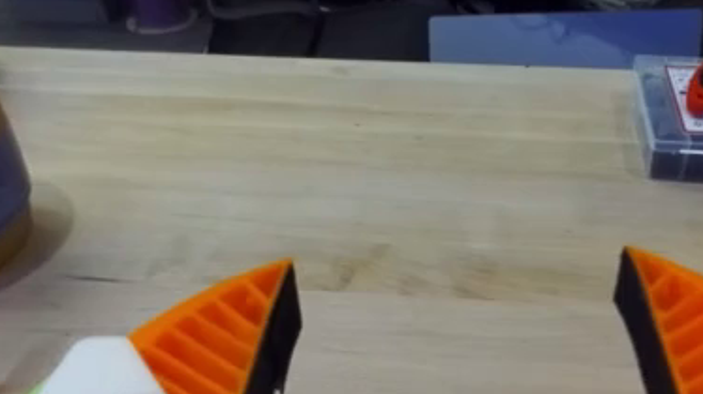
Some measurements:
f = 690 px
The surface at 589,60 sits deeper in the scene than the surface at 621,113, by 0.93m.
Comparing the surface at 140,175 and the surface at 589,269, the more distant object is the surface at 140,175.
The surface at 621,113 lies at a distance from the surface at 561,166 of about 0.10m.
